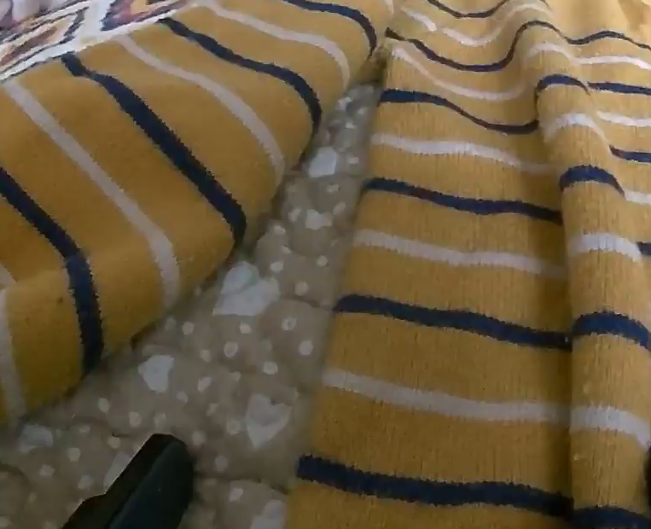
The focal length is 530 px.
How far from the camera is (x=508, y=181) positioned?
0.466ft

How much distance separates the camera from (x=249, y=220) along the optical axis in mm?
140

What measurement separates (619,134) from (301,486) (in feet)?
0.479

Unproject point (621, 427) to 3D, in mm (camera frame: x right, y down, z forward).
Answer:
(54, 31, 83)

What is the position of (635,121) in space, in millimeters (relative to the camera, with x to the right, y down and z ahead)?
(106, -52, 156)

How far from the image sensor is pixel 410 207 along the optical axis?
0.140 metres

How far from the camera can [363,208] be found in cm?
14.3

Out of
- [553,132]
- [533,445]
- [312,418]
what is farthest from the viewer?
[553,132]

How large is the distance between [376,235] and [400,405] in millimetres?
48

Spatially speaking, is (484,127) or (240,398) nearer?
(240,398)

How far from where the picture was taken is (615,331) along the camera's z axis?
0.313ft

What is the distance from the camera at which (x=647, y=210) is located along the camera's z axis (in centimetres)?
12.8

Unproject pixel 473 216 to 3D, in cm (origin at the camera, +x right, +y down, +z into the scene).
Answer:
(3.9, -1.3, 13.5)

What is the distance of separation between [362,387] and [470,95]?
0.116 m

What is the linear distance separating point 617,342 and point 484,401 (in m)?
0.030

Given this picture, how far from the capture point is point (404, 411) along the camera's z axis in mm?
102

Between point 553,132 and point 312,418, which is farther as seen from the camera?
point 553,132

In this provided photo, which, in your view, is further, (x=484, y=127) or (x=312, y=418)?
(x=484, y=127)

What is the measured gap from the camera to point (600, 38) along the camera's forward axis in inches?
7.86

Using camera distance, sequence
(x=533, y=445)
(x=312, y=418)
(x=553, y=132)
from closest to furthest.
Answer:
(x=533, y=445), (x=312, y=418), (x=553, y=132)

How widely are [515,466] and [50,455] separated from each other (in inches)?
4.13

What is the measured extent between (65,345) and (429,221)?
0.095 meters

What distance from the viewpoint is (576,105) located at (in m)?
0.145
